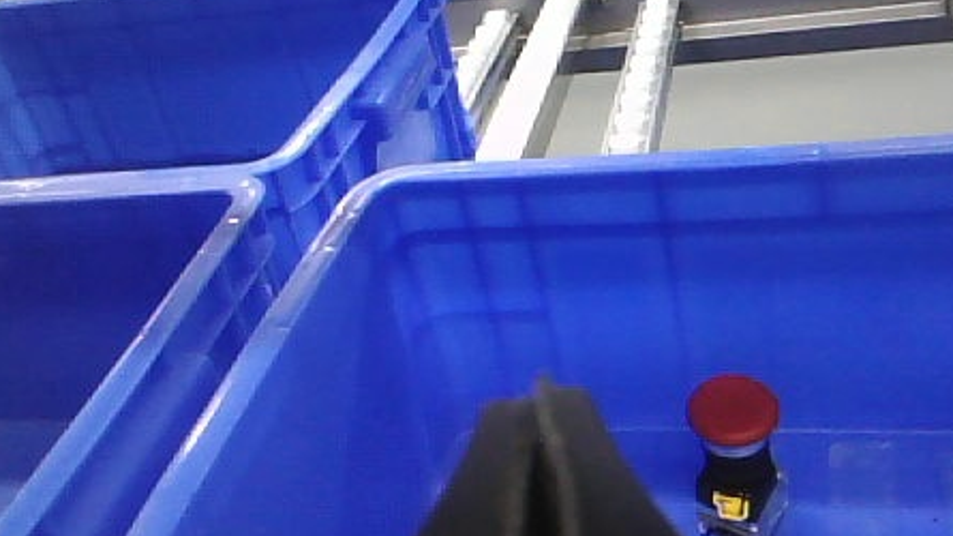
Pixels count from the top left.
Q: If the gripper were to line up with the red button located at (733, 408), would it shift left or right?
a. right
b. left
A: a.
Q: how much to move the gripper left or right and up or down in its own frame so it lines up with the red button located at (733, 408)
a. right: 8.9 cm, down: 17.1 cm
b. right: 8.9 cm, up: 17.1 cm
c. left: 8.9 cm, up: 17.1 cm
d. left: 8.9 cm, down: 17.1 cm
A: a.
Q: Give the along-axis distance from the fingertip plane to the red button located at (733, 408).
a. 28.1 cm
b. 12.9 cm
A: a.
